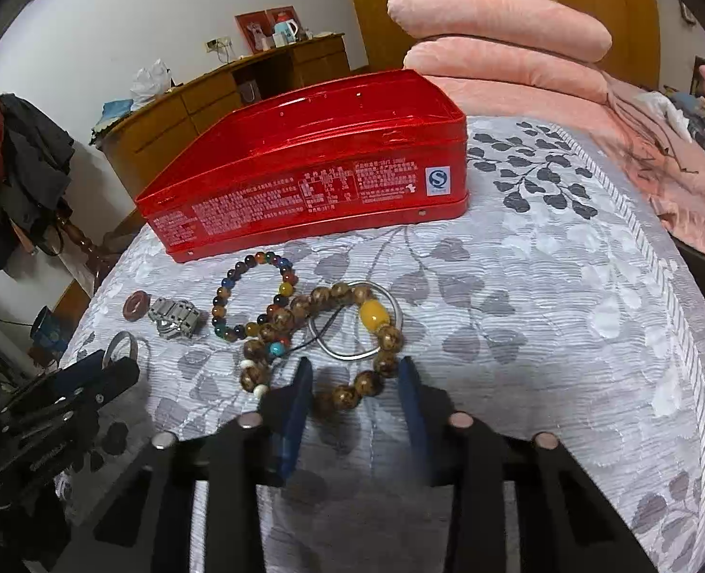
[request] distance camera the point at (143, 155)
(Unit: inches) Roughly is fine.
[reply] 42
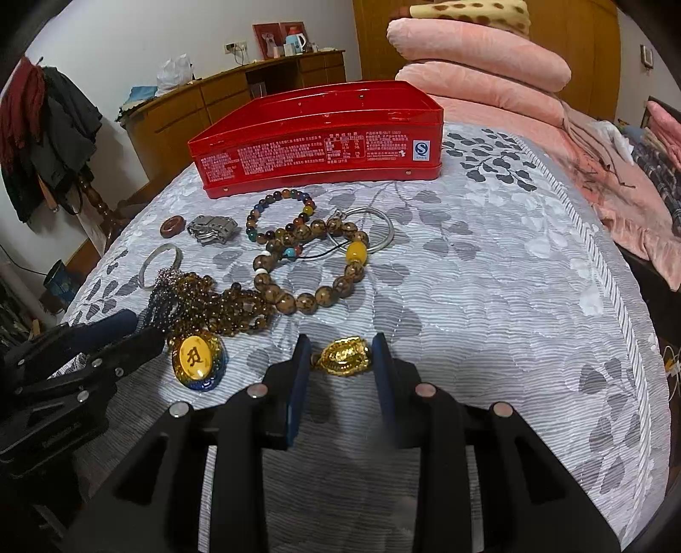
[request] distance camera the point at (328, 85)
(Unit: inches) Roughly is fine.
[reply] 13
